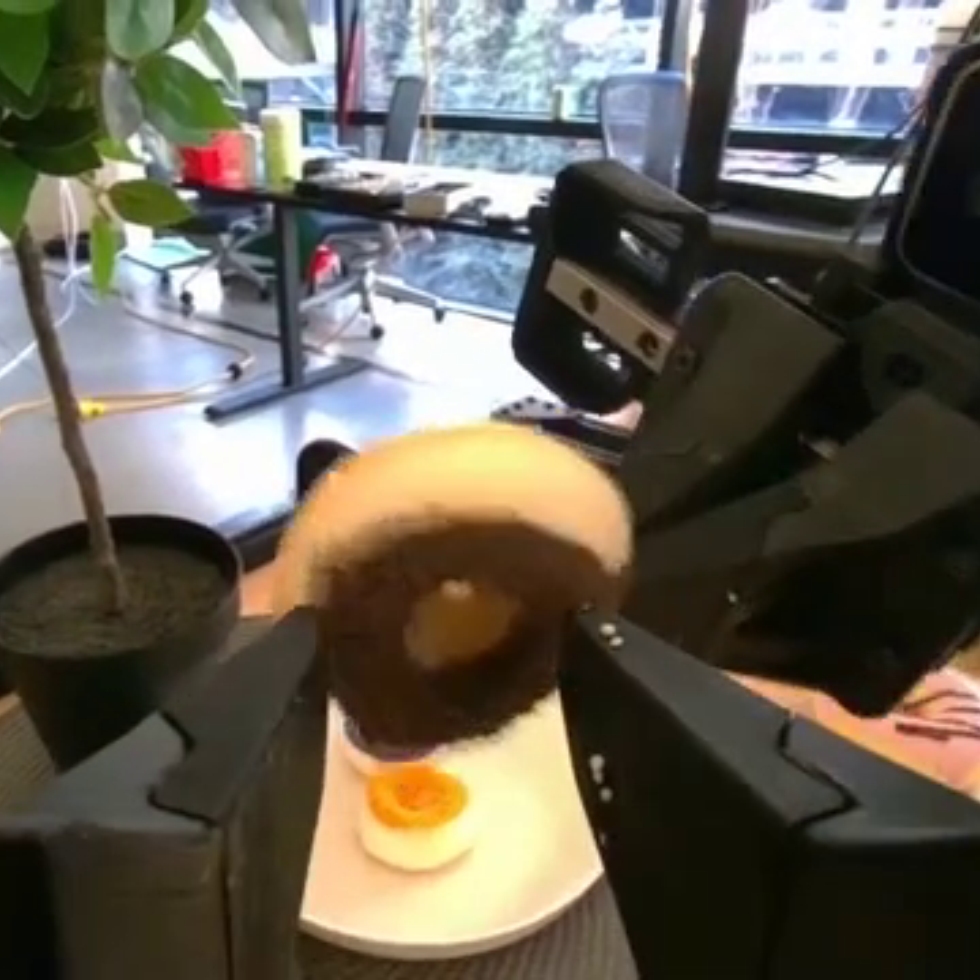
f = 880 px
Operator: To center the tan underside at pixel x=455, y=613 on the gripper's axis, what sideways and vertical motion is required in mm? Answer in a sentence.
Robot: I'd say 1 millimetre to the right and 3 millimetres up.
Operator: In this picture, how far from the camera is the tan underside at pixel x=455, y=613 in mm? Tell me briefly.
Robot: 112 millimetres or so.
